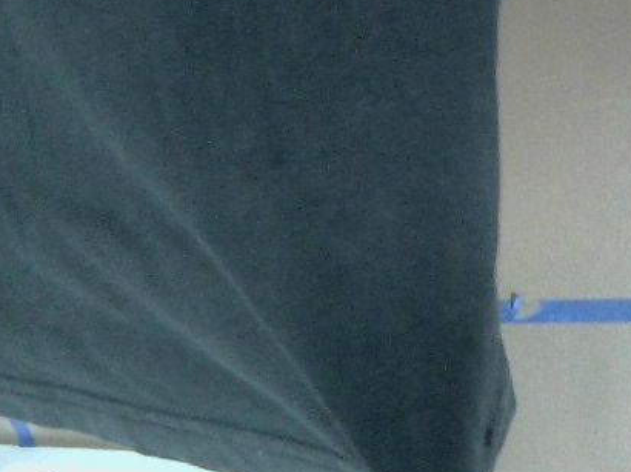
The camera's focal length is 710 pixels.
What is the depth value of point (174, 203) in centimeters?
20.5

Hey, which is nearer the camera, point (170, 371) or point (265, 325)?
point (265, 325)

Which is farther away in this picture, point (597, 246) or point (163, 143)?
point (597, 246)

I need to know: is point (263, 332) over 9cm from the camera? True or false?
True

what's the real distance point (597, 246) to point (170, 371)
Answer in centimeters.
15.4

